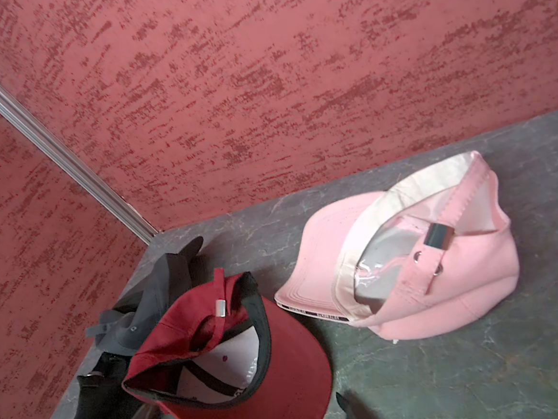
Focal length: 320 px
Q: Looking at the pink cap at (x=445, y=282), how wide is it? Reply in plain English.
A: Best guess: 22.9 cm.
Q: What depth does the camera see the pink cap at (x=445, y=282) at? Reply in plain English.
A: It's 26.5 cm away.
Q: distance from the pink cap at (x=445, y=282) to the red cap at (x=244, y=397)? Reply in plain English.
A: 23.4 cm or so.
